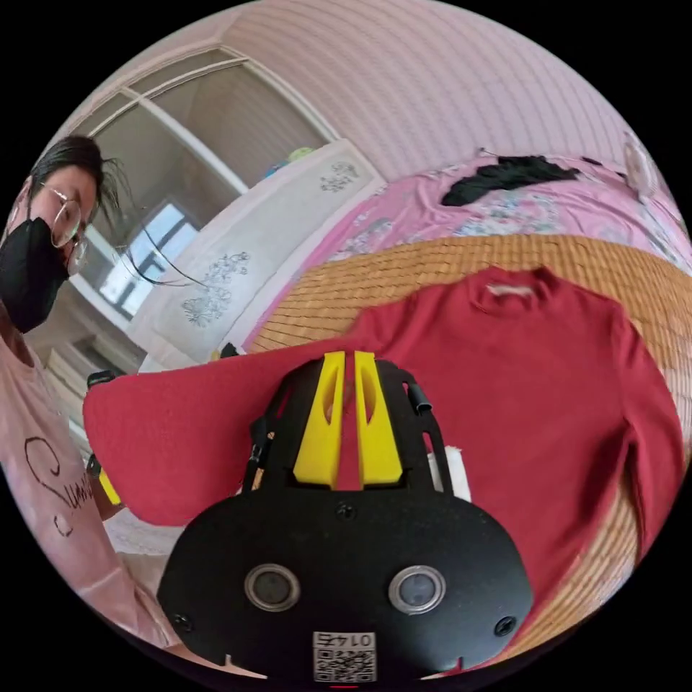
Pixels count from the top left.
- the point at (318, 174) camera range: 939 mm
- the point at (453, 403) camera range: 255 mm
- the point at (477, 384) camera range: 247 mm
